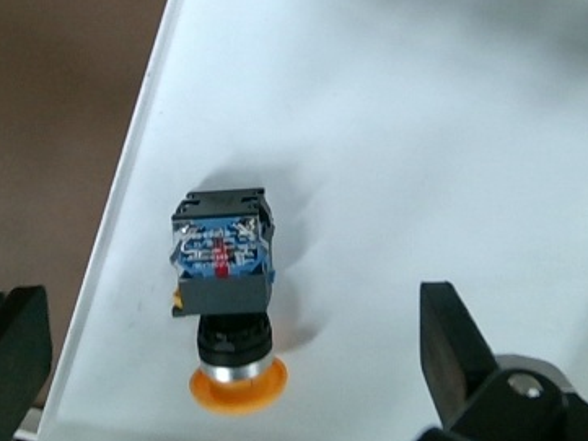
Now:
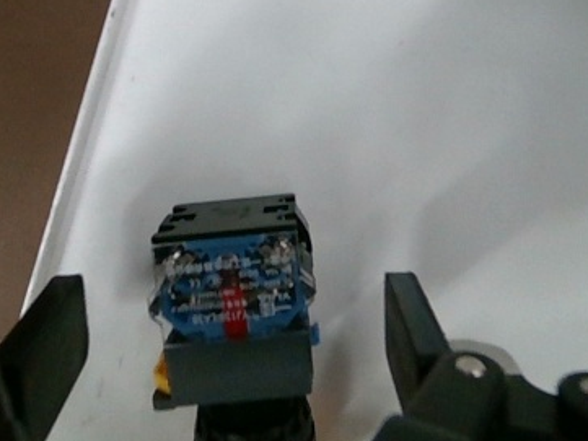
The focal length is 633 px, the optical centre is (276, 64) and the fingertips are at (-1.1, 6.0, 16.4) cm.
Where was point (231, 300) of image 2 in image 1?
[218, 254]
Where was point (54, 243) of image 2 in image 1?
[112, 213]
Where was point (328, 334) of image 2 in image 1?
[284, 277]
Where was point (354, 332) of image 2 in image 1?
[300, 277]
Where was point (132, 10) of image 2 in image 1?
[161, 70]
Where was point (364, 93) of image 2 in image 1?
[312, 126]
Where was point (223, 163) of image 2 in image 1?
[221, 165]
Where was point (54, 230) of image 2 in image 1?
[112, 205]
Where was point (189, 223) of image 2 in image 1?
[195, 207]
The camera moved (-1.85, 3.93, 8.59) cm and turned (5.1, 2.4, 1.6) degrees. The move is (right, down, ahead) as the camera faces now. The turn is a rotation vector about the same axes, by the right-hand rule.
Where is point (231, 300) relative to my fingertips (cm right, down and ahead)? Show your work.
In image 1: (218, 254)
Lens distortion: small
Corrected for the turn = (218, 254) rotated by (-5.1, -2.4, -1.6) degrees = (195, 320)
Disparity in x = 195 - 231 = -36 px
Pixels from centre = 195 - 276 = -81 px
Depth = (focal length × move right - pixels from centre × move ahead) / disparity = (633 × (-1.85) - (-81) × 8.59) / (-36) = (-1171.05 - (-695.79)) / (-36) = -475.26 / (-36) = 13.2 cm
Right of the camera = (x - centre x) × depth / focal length = (231 - 276) × 13.2 / 633 = -0.9 cm
Down from the camera = (y - centre y) × depth / focal length = (300 - 64) × 13.2 / 633 = 4.9 cm
From the fingertips = (right, down, depth) - fingertips = (-0.9, 4.9, 13.2) - (-1.1, 6.0, 16.4) = (0.2, -1.1, -3.2) cm
If I closed now, would that point be between the fingertips? maybe
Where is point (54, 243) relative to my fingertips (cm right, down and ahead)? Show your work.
In image 1: (112, 213)
Lens distortion: small
Corrected for the turn = (112, 213) rotated by (-5.1, -2.4, -1.6) degrees = (84, 281)
Disparity in y = 281 - 243 = 38 px
Pixels from centre = 281 - 64 = 217 px
Depth = (focal length × move down - pixels from centre × move ahead) / disparity = (633 × 3.93 - 217 × 8.59) / 38 = (2487.69 - 1864.03) / 38 = 623.66 / 38 = 16.4 cm
Right of the camera = (x - centre x) × depth / focal length = (54 - 276) × 16.4 / 633 = -5.8 cm
Down from the camera = (y - centre y) × depth / focal length = (243 - 64) × 16.4 / 633 = 4.6 cm
From the fingertips = (right, down, depth) - fingertips = (-5.8, 4.6, 16.4) - (-1.1, 6.0, 16.4) = (-4.7, -1.4, 0.0) cm
If I closed now, would that point be between the fingertips? maybe
